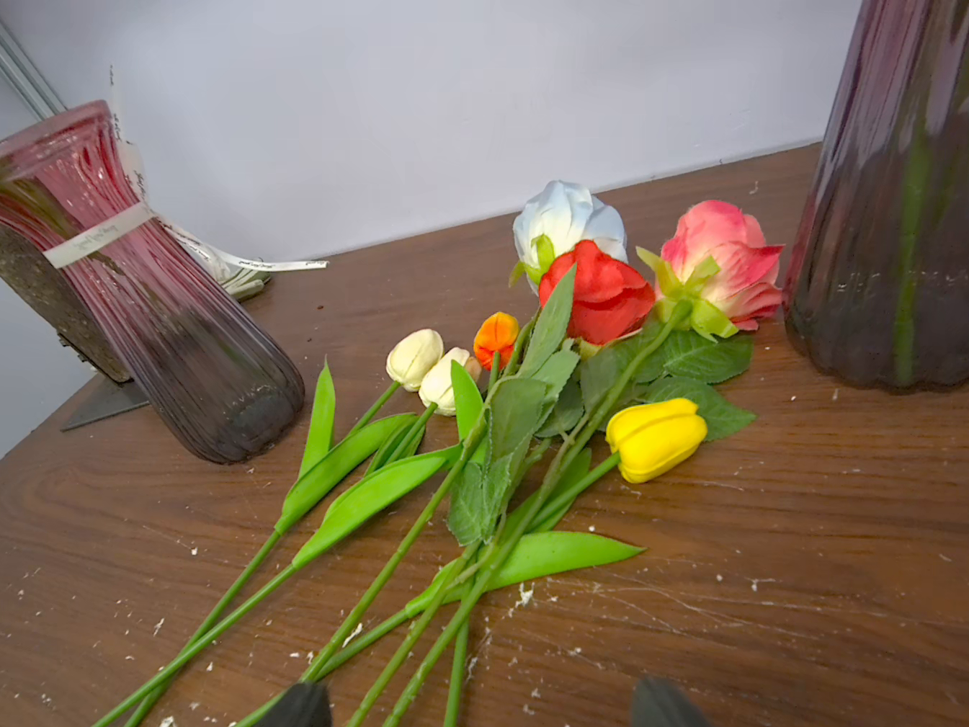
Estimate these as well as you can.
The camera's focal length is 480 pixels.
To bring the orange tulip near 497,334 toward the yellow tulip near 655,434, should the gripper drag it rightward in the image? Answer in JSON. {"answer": "yes"}
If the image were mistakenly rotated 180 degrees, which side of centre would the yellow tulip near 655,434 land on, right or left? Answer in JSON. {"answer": "left"}
